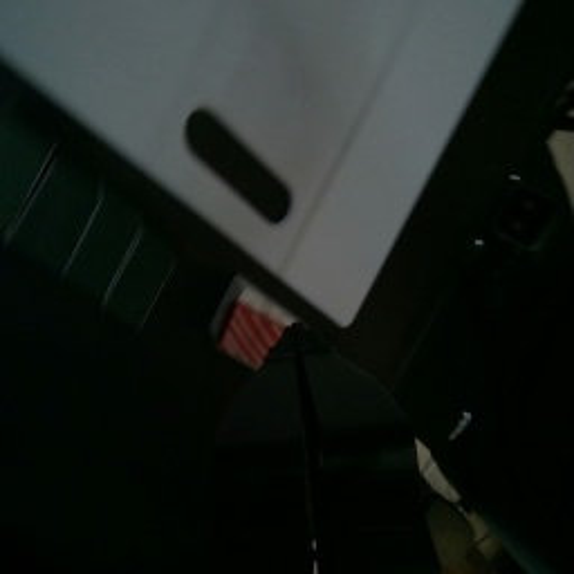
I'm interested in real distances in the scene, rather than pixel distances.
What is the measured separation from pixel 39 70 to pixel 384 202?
0.202 metres

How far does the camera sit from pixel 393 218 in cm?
25.3

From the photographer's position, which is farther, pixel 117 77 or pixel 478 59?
pixel 478 59

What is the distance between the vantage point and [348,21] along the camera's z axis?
0.194 meters

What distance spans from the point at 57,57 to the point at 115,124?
30 millimetres

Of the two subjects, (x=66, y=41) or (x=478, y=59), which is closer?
(x=66, y=41)

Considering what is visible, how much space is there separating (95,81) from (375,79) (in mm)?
153

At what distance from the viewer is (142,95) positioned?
0.173 metres

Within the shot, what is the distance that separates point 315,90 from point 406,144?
0.074 m

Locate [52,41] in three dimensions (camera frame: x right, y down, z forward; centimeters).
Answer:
(-10.4, -8.3, 15.4)

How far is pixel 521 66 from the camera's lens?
242 mm

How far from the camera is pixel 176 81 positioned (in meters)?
0.176

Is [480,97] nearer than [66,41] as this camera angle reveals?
No

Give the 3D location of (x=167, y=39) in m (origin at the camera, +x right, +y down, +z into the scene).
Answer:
(-0.059, -0.091, 0.169)

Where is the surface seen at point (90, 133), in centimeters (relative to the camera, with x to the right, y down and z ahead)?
(-9.7, -5.8, 17.2)

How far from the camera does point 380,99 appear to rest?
0.217 meters

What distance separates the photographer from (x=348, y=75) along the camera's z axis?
0.672 feet

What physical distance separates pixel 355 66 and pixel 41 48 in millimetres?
158

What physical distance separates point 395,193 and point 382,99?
0.165ft

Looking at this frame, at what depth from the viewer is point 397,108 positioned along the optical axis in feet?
0.734

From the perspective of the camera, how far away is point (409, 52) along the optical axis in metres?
0.214
